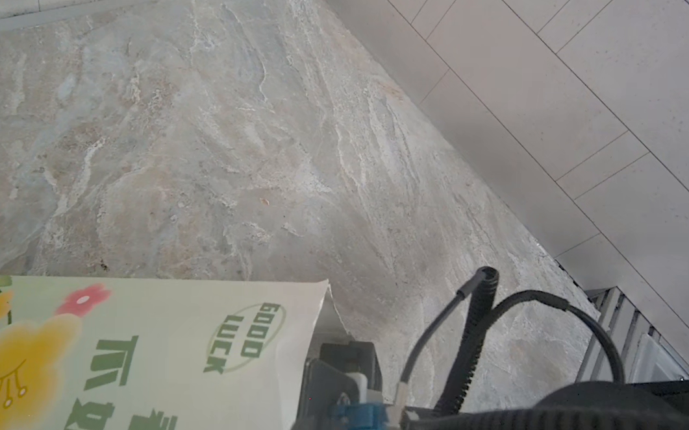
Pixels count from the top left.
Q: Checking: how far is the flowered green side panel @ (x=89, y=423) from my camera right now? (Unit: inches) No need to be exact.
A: Approx. 6in.
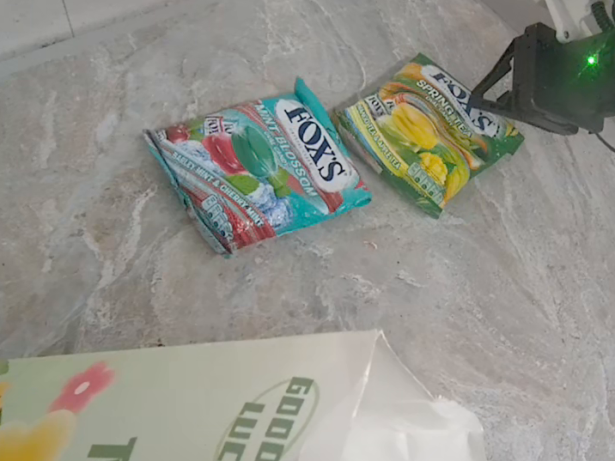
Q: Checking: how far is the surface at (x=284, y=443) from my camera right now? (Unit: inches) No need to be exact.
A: Approx. 6in.
